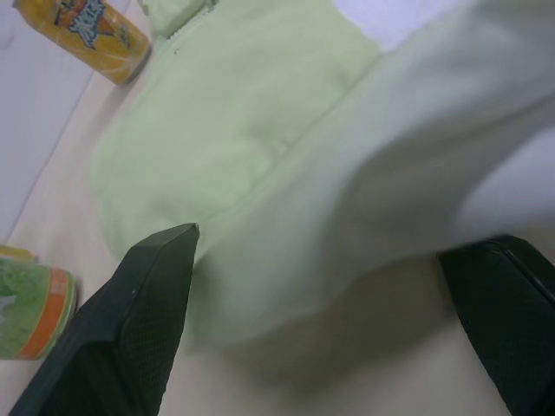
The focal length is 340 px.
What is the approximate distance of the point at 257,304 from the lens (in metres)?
0.082

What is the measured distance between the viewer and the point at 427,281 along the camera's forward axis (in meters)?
0.090

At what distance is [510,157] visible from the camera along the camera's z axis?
64 mm

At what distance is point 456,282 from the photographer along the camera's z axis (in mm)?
78

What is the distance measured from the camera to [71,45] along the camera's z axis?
0.326m

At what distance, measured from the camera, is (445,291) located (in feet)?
0.289

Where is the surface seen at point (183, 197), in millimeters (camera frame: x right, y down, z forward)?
(-32, -4, 118)

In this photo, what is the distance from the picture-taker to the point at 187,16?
240 millimetres

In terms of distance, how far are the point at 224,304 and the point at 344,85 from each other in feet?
0.216

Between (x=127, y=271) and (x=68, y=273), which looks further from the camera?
(x=68, y=273)

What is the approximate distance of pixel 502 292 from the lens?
0.069 m

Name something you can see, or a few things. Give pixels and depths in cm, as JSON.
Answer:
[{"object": "pale green sleeve", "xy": [260, 155], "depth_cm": 10.3}]

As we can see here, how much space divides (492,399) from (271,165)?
0.079 meters

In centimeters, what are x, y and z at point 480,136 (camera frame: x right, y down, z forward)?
(3.8, -1.4, 6.3)

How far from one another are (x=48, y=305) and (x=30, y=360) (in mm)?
48

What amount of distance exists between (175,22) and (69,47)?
15.0 cm

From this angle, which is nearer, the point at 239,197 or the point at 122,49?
the point at 239,197

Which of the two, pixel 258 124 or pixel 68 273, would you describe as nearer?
pixel 258 124
